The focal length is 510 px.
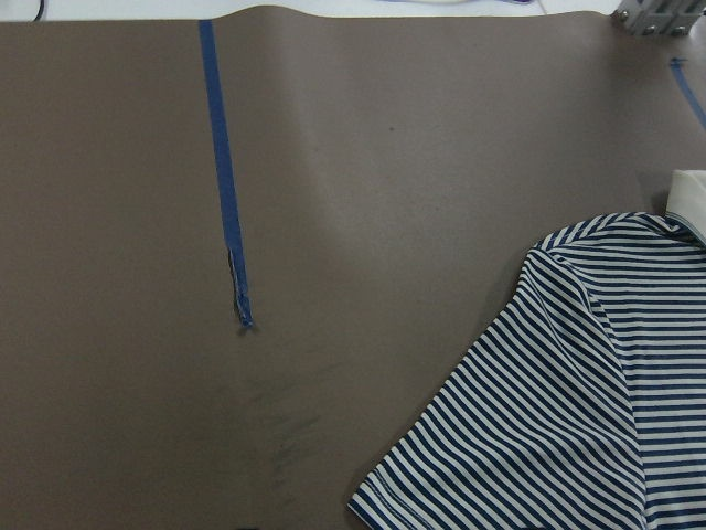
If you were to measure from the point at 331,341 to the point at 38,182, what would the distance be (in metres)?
0.181

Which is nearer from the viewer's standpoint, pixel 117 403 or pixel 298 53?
pixel 117 403

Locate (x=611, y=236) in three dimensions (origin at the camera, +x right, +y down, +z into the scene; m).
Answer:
(0.165, -0.020, 0.327)

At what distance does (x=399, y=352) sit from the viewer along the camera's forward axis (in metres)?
0.271

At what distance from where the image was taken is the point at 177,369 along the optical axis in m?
0.247

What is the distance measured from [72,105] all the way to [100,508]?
22.5 centimetres

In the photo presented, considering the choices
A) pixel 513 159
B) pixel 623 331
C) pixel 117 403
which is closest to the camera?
pixel 117 403

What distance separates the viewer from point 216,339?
0.257 m

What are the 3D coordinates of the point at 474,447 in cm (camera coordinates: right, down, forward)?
(6.0, 8.8, 25.2)

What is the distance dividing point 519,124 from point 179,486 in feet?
1.014

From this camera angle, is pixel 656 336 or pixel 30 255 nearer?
pixel 30 255

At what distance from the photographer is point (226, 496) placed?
22.7cm

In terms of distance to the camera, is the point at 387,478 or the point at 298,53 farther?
the point at 298,53

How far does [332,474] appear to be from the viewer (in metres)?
0.238

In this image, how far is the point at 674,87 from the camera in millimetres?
414

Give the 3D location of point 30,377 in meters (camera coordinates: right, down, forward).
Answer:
(-0.148, 0.050, 0.234)

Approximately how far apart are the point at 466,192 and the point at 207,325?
7.00 inches

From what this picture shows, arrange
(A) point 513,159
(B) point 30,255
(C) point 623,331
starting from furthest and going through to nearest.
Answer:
(A) point 513,159, (C) point 623,331, (B) point 30,255

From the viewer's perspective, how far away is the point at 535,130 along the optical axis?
1.192 feet

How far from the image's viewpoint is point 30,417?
8.93 inches

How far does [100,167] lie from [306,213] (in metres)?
0.118

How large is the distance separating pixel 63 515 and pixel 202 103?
23.5 centimetres

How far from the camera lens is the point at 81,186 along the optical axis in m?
0.281
